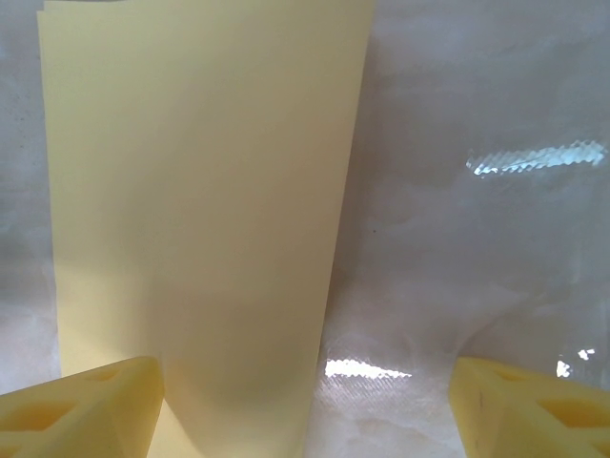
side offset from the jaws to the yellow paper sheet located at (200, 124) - 1 in to the left
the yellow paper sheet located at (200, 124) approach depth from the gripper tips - 1 in
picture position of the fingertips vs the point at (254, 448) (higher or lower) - higher
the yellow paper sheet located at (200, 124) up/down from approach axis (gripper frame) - 2 in up
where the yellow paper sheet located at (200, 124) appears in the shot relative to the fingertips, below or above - above
